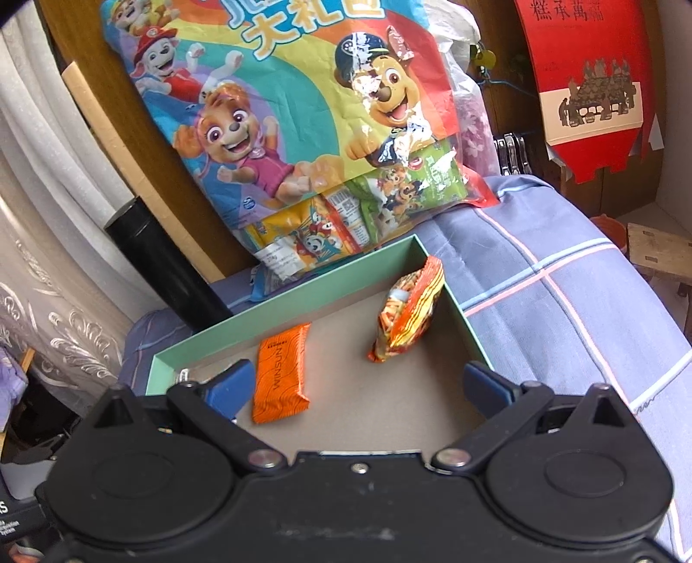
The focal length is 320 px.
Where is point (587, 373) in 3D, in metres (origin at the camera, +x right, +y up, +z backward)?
(0.195, -0.074, -0.214)

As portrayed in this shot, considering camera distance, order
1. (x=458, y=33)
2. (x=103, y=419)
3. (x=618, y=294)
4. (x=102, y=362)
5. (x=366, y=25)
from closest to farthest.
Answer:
(x=103, y=419)
(x=618, y=294)
(x=366, y=25)
(x=458, y=33)
(x=102, y=362)

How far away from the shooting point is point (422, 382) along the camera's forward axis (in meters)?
0.275

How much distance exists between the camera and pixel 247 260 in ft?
1.724

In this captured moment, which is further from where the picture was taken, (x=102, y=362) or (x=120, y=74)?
(x=102, y=362)

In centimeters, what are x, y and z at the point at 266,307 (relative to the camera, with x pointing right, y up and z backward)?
(-10.2, -2.3, -35.1)

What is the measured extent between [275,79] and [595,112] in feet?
2.184

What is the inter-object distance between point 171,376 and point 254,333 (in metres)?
0.150

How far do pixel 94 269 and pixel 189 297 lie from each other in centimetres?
28.7

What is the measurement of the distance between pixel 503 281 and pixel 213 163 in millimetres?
350

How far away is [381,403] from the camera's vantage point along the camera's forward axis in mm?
276

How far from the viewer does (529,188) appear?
41.2 cm

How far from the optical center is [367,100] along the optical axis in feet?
1.023

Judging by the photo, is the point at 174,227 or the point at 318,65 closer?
the point at 318,65

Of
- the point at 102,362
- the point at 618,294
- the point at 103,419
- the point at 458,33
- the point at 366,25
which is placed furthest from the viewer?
the point at 102,362

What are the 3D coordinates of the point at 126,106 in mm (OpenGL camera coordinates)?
(-326, 253, -312)

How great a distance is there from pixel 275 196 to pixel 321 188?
2.18 inches

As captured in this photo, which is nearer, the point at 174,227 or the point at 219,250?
the point at 174,227

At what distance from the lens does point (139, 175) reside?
384 mm

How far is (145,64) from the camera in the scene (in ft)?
0.815

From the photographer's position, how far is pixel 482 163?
17.51 inches

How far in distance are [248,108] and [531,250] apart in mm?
354

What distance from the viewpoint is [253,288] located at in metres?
0.463
